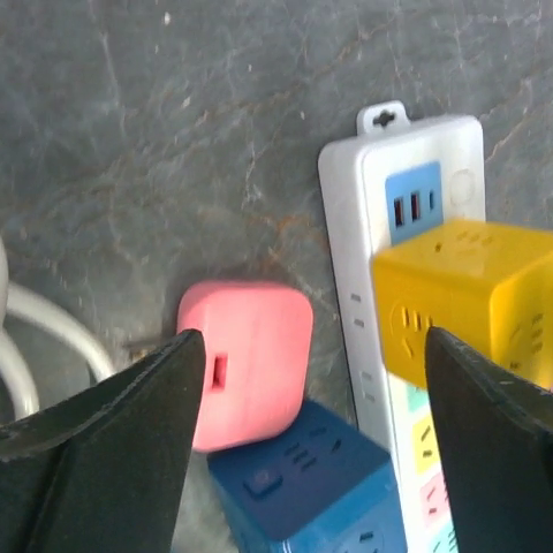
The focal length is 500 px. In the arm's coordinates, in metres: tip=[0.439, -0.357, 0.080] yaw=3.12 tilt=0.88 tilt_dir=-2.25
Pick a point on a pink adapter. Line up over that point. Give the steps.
Pink adapter: pixel (251, 317)
Spot straight below the gripper: (234, 304)
Error right in the image ≈ 0.007 m
Error up in the image ≈ -0.006 m
Image right, in the arm's axes = (cos(yaw), sin(yaw)) = (cos(3.12), sin(3.12)) = (-1.000, 0.022)
Image up, in the arm's axes = (-sin(yaw), cos(yaw)) = (-0.022, -1.000)
Move = error right * image right + error up * image up = 0.007 * (-1.000, 0.022) + (-0.006) * (-0.022, -1.000) = (-0.007, 0.006) m
Goal = tip + move = (0.439, -0.357) + (-0.007, 0.006) = (0.432, -0.351) m
Length of the move = sqrt((-0.007)^2 + 0.006^2) = 0.009 m
Lined up before the move (within 0.02 m)? 0.009 < 0.02, so yes
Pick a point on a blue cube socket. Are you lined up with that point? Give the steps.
Blue cube socket: pixel (305, 483)
Spot straight below the gripper: (234, 304)
Error right in the image ≈ 0.014 m
Error up in the image ≈ -0.069 m
Image right, in the arm's axes = (cos(yaw), sin(yaw)) = (cos(3.12), sin(3.12)) = (-1.000, 0.022)
Image up, in the arm's axes = (-sin(yaw), cos(yaw)) = (-0.022, -1.000)
Move = error right * image right + error up * image up = 0.014 * (-1.000, 0.022) + (-0.069) * (-0.022, -1.000) = (-0.012, 0.069) m
Goal = tip + move = (0.439, -0.357) + (-0.012, 0.069) = (0.427, -0.288) m
Length of the move = sqrt((-0.012)^2 + 0.069^2) = 0.070 m
Lined up (within 0.02 m)? 0.070 >= 0.02, so no
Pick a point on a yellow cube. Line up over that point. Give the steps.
Yellow cube: pixel (482, 279)
Spot straight below the gripper: (234, 304)
Error right in the image ≈ 0.061 m
Error up in the image ≈ 0.013 m
Image right, in the arm's axes = (cos(yaw), sin(yaw)) = (cos(3.12), sin(3.12)) = (-1.000, 0.022)
Image up, in the arm's axes = (-sin(yaw), cos(yaw)) = (-0.022, -1.000)
Move = error right * image right + error up * image up = 0.061 * (-1.000, 0.022) + 0.013 * (-0.022, -1.000) = (-0.061, -0.012) m
Goal = tip + move = (0.439, -0.357) + (-0.061, -0.012) = (0.378, -0.369) m
Length of the move = sqrt((-0.061)^2 + (-0.012)^2) = 0.062 m
Lined up before the move (within 0.02 m)? 0.062 >= 0.02, so no
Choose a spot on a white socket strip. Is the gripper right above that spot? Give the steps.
White socket strip: pixel (401, 146)
Spot straight below the gripper: (234, 304)
Error right in the image ≈ 0.070 m
Error up in the image ≈ 0.059 m
Image right, in the arm's axes = (cos(yaw), sin(yaw)) = (cos(3.12), sin(3.12)) = (-1.000, 0.022)
Image up, in the arm's axes = (-sin(yaw), cos(yaw)) = (-0.022, -1.000)
Move = error right * image right + error up * image up = 0.070 * (-1.000, 0.022) + 0.059 * (-0.022, -1.000) = (-0.071, -0.057) m
Goal = tip + move = (0.439, -0.357) + (-0.071, -0.057) = (0.368, -0.414) m
Length of the move = sqrt((-0.071)^2 + (-0.057)^2) = 0.091 m
Lined up (within 0.02 m)? 0.091 >= 0.02, so no
